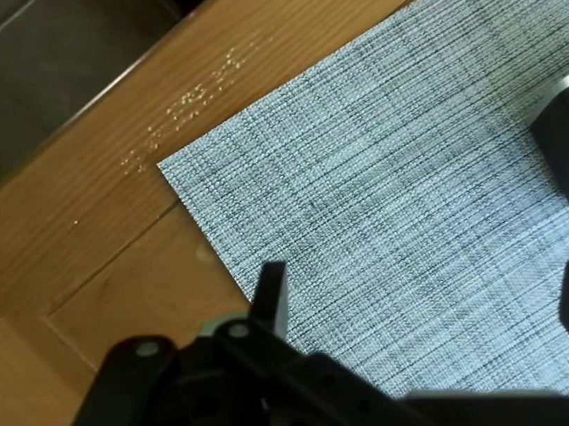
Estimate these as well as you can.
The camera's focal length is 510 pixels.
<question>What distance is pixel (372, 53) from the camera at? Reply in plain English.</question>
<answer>32.3 centimeters or so.</answer>
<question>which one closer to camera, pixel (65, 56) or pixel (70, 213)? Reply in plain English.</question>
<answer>Pixel (70, 213).</answer>
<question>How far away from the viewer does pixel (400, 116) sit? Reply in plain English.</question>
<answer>It's 32.7 centimeters away.</answer>
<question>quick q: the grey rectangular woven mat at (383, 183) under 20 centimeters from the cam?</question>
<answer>No.</answer>
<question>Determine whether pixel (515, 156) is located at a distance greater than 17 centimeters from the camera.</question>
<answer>Yes.</answer>
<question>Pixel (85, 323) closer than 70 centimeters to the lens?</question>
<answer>Yes.</answer>
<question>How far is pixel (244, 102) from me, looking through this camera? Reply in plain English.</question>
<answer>The depth is 32.9 centimeters.</answer>
